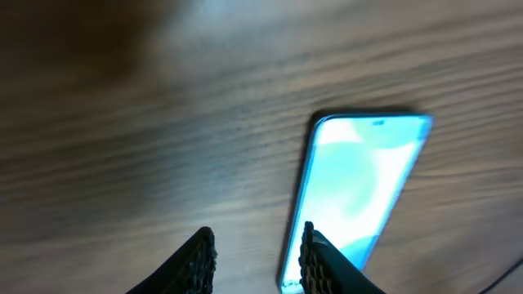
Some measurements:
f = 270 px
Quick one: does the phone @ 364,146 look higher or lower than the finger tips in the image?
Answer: Higher.
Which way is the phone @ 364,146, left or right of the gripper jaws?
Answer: Right.
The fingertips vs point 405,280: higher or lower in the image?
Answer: Higher.
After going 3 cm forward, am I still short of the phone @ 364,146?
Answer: yes
